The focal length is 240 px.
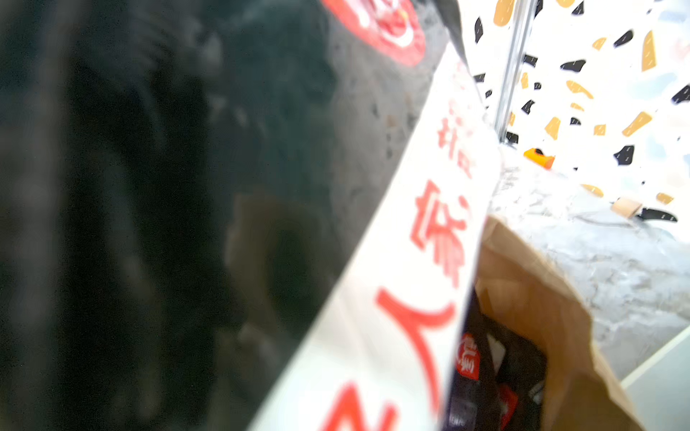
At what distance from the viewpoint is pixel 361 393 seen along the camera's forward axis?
42 millimetres

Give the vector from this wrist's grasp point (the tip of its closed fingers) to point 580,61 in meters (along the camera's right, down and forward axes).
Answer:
(0.492, -0.342, 0.398)

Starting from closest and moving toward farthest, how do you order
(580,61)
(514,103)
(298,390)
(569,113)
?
(298,390) → (580,61) → (569,113) → (514,103)

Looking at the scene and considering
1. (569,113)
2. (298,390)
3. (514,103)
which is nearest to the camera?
(298,390)

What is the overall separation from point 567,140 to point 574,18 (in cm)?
22.9

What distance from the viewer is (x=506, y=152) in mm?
672

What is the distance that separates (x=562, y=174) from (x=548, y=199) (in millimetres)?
114

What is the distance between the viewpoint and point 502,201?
21.98 inches

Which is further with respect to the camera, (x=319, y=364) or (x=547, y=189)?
(x=547, y=189)

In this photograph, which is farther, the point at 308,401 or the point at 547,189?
the point at 547,189

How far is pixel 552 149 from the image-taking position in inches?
23.78

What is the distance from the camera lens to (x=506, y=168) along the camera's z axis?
630 mm

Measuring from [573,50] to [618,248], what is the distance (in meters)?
0.38

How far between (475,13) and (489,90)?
0.611 ft

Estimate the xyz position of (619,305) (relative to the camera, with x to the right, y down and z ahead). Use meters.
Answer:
(0.430, 0.131, 0.370)

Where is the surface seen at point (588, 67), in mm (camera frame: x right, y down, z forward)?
(498, -274, 482)

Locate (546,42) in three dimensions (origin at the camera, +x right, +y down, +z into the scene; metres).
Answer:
(0.463, -0.359, 0.540)

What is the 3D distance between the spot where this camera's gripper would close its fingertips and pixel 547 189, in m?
0.67

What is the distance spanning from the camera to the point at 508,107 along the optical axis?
0.68m

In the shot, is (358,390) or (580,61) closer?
(358,390)

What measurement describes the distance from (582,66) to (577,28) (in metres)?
0.07

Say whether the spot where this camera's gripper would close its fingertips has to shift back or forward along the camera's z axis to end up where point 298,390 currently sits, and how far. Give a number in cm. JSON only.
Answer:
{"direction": "back", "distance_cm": 5.8}

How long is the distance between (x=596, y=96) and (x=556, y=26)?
164 mm

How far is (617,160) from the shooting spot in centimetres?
48.5

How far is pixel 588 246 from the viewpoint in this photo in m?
0.44

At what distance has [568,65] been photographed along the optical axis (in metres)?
0.51
